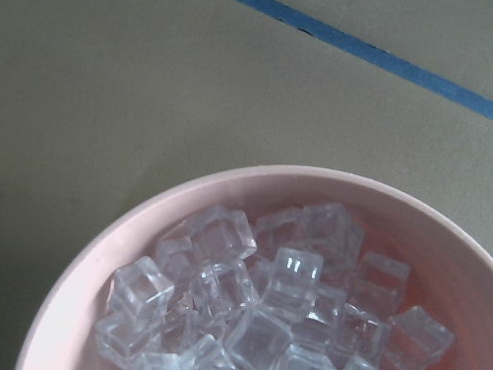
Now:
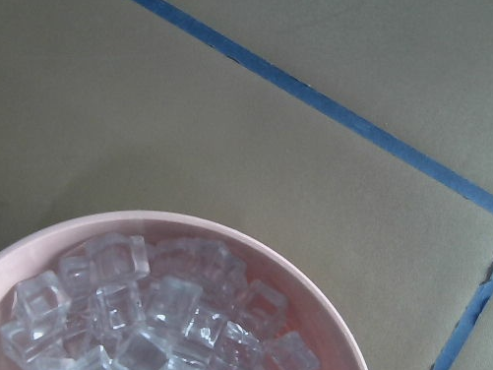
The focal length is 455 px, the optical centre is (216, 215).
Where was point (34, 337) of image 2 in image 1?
[137, 329]
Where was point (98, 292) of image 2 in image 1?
[204, 275]
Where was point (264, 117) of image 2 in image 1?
[344, 88]
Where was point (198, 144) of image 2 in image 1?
[277, 121]
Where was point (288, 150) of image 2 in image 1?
[373, 120]
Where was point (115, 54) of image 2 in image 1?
[183, 37]
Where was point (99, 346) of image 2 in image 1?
[209, 335]
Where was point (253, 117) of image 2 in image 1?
[332, 89]
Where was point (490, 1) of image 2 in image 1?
out of view
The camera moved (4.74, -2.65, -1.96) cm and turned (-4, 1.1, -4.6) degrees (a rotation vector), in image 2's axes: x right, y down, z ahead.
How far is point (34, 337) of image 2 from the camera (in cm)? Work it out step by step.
Match in image 1: (137, 329)
Lens distortion: small
With the camera's turn undone = (137, 329) rotated by (4, -1.1, 4.6) degrees = (122, 289)
Shift in x = 122 - 34 = 88 px
Pixels from centre = 122 - 216 = -94 px
Depth = (focal length * move right - pixels from centre * move ahead) / shift = (455 * 4.74 - (-94) * (-1.96)) / 88 = (2156.7 - 184.24) / 88 = 1972.46 / 88 = 22.4 cm
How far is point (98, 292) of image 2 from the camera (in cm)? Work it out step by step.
Match in image 1: (204, 275)
Lens distortion: small
With the camera's turn undone = (204, 275) rotated by (4, -1.1, 4.6) degrees = (192, 241)
Shift in x = 192 - 98 = 94 px
Pixels from centre = 192 - 216 = -24 px
Depth = (focal length * move right - pixels from centre * move ahead) / shift = (455 * 4.74 - (-24) * (-1.96)) / 94 = (2156.7 - 47.04) / 94 = 2109.66 / 94 = 22.4 cm
